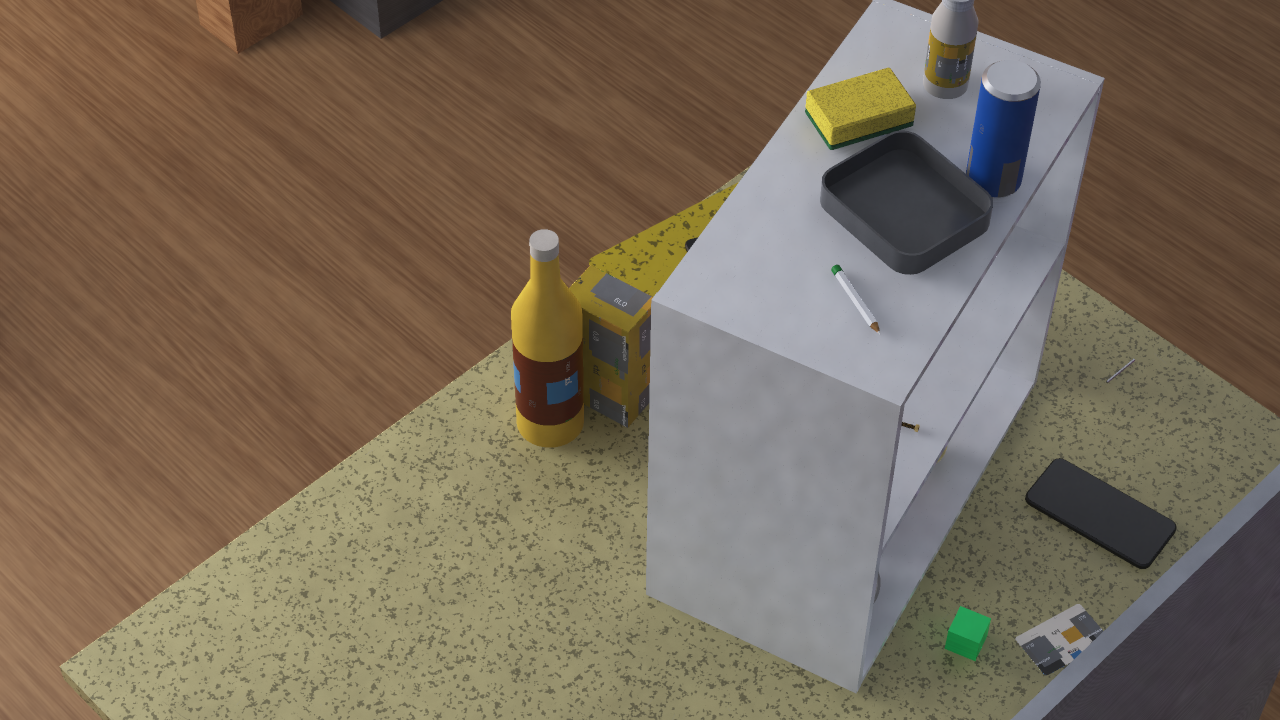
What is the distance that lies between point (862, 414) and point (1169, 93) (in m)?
2.04

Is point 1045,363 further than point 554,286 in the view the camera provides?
Yes

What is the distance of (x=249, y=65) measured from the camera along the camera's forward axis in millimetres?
3920

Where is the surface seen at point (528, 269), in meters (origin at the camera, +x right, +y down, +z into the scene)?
(-0.175, -0.142, 3.631)

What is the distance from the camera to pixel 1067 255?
12.006ft

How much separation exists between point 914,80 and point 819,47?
1.71 m

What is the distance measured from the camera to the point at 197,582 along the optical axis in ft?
8.07

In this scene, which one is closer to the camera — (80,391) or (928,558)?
(928,558)

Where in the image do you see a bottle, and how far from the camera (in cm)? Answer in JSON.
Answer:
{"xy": [547, 351], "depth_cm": 244.9}

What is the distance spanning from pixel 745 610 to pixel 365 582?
41.1 centimetres

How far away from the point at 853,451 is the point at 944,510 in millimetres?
452

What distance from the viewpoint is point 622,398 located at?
256.2 centimetres

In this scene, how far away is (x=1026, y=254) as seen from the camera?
2.44 metres

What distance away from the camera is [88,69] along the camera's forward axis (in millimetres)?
3910

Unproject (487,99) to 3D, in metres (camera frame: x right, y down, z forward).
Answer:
(-0.256, -0.437, 3.873)

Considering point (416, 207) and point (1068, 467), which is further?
point (416, 207)

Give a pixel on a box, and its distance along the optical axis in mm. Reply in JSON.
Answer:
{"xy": [614, 345], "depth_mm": 2500}

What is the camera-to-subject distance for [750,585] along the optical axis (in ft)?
7.67

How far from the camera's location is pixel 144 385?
136.82 inches
